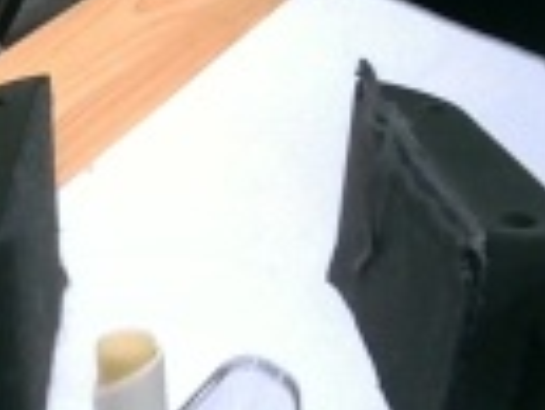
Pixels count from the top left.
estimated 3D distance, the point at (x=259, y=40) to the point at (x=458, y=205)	358 millimetres
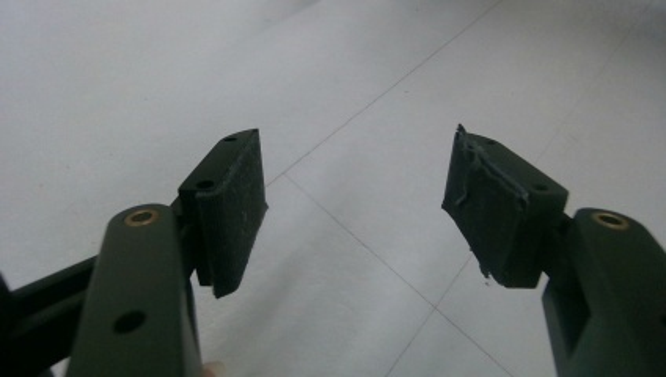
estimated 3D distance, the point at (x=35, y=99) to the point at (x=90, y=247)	93 millimetres
